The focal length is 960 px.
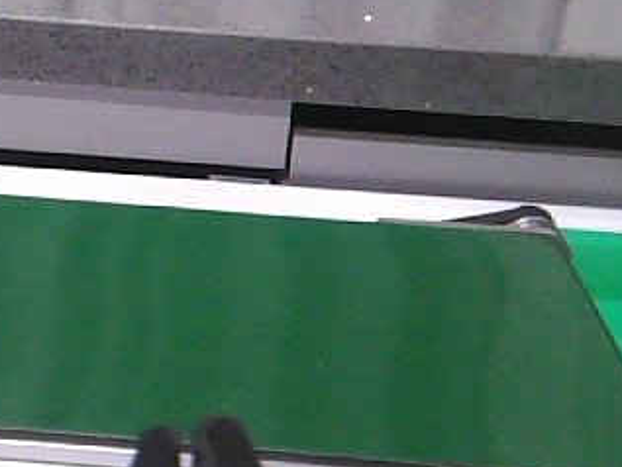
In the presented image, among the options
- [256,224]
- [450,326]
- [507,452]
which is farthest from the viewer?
[256,224]

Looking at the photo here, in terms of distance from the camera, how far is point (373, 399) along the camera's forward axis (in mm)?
308

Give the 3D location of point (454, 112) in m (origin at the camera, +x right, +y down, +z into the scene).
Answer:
(0.086, -0.073, 0.596)

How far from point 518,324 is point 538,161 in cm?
28.3

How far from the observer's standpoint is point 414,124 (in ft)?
2.010

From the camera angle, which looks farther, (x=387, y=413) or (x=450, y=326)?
(x=450, y=326)

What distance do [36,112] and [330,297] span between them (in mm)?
310

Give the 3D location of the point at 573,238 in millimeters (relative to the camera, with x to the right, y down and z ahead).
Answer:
(133, 3, 513)

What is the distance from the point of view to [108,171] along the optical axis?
0.615 m

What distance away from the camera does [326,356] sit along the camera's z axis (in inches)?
12.86

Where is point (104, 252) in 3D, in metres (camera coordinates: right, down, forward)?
(-0.082, 0.007, 0.376)

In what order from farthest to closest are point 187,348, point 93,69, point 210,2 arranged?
point 210,2
point 93,69
point 187,348

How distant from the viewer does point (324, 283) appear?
1.212 feet

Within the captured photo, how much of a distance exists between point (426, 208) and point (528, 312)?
0.245 metres

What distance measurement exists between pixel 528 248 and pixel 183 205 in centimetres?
23.7

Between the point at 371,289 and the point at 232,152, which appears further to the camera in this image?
the point at 232,152

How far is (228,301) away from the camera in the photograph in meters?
0.352

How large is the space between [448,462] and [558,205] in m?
0.368

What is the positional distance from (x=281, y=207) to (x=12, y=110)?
18.1 centimetres

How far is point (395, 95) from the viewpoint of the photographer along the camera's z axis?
0.584 m

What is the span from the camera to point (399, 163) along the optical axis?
61.8 cm

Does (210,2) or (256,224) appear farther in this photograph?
(210,2)

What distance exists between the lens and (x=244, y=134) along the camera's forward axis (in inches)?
23.66
